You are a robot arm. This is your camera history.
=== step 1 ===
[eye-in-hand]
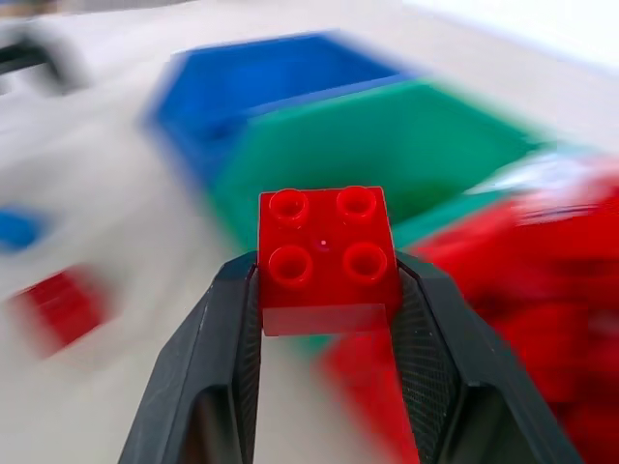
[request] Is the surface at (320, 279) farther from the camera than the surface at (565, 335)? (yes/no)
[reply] no
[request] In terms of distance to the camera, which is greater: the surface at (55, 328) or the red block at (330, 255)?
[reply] The surface at (55, 328), by depth.
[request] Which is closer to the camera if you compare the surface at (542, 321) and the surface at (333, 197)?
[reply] The closer one is the surface at (333, 197).
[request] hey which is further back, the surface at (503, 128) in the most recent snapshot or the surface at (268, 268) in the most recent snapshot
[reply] the surface at (503, 128) in the most recent snapshot
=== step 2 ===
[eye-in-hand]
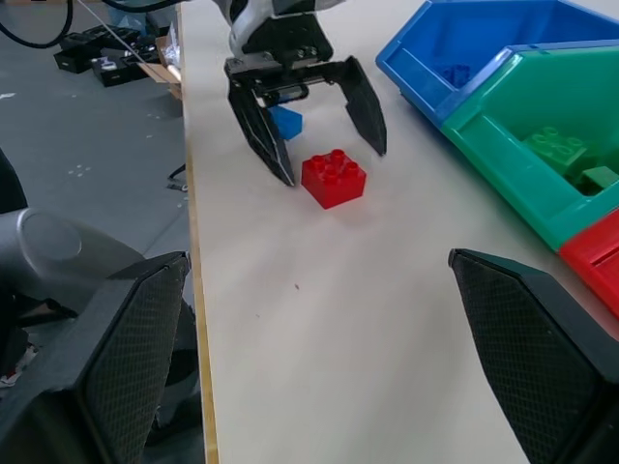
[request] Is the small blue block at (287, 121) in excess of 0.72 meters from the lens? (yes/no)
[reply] no
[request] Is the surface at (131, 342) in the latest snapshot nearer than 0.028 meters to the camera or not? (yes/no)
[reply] no
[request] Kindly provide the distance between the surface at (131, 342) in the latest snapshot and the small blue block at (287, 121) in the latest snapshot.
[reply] 0.243 meters or so.
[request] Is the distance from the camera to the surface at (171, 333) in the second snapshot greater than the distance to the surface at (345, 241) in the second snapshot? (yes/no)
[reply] no
